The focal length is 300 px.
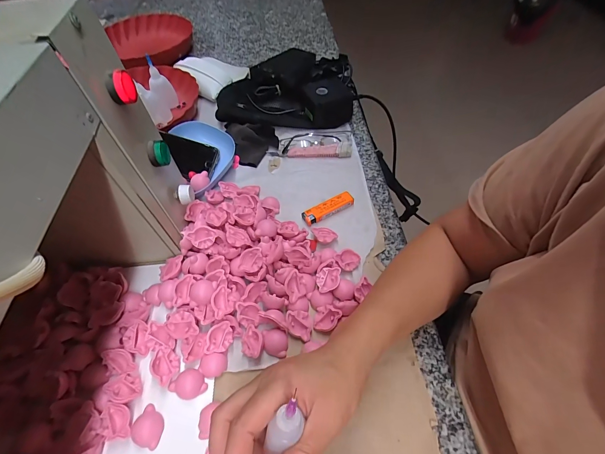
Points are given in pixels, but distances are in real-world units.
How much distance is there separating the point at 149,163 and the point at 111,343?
0.661 ft

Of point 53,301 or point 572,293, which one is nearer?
point 572,293

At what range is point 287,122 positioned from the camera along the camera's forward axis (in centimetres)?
57.6

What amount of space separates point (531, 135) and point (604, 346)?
270.9cm

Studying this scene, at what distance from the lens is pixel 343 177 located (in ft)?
1.630

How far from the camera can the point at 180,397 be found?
1.023ft

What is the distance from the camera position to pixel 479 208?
283 mm

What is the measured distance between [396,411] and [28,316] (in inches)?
16.23

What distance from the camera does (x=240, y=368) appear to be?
336mm

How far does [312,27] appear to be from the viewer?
2.960ft

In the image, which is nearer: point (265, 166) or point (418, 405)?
point (418, 405)

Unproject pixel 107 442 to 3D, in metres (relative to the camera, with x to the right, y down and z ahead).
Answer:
(-0.184, 0.203, 0.283)

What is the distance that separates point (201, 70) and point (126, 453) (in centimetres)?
66.4

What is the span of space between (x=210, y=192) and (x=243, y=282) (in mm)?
171

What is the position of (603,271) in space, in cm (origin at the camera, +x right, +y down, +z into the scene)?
(18.5, 2.8, 18.5)

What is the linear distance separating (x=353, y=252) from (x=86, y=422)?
33.3 centimetres

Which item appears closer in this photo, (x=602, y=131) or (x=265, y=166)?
(x=602, y=131)

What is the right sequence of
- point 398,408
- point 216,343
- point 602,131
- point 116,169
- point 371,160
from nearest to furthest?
point 602,131 < point 116,169 < point 398,408 < point 216,343 < point 371,160

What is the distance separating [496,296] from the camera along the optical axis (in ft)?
0.808

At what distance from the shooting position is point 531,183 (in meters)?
0.235

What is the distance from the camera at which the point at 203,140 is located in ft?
1.702

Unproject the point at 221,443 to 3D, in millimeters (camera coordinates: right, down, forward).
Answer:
(-53, 142, 197)

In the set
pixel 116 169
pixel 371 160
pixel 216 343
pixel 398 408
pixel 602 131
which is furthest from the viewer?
pixel 371 160
